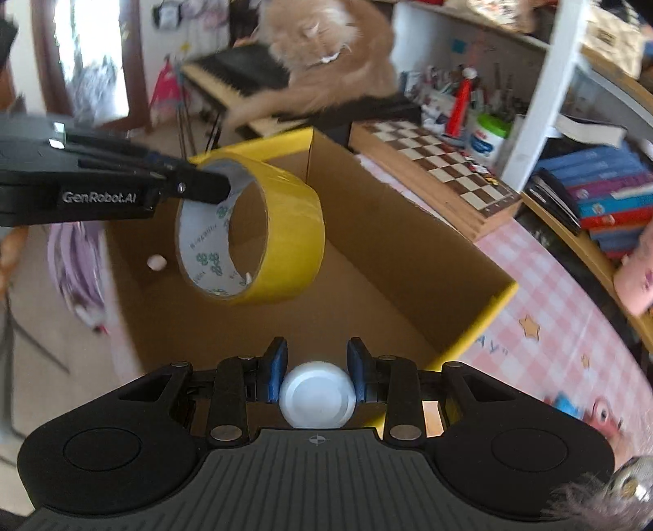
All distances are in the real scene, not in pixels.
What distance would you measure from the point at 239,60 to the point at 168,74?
4.883 ft

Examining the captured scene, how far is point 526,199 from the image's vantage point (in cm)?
42.2

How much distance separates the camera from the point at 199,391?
8.2 centimetres

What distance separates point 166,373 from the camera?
0.078 m

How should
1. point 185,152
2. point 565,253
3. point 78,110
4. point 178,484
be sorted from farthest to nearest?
point 78,110 → point 185,152 → point 565,253 → point 178,484

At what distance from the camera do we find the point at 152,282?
0.279 m

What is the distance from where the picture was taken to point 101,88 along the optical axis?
164.9 cm

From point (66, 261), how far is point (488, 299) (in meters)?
1.150

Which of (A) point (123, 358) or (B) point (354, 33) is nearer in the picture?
(A) point (123, 358)

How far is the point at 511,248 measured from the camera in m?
0.381

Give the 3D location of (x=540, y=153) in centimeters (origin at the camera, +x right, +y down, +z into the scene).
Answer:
(36.9, -19.2, 37.0)

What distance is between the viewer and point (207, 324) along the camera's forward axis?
26.4 centimetres

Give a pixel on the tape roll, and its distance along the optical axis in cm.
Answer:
(286, 228), 14.6 cm

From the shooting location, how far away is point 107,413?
2.11 inches

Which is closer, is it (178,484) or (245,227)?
(178,484)

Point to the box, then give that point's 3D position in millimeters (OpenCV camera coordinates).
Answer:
(408,245), at (77, -21, 242)

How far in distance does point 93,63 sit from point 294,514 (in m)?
2.779

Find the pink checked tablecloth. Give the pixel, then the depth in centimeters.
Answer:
(551, 294), 33.2 centimeters

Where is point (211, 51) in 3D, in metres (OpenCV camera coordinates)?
(-0.804, -1.701, 1.805)

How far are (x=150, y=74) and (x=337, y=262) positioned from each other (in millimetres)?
2422
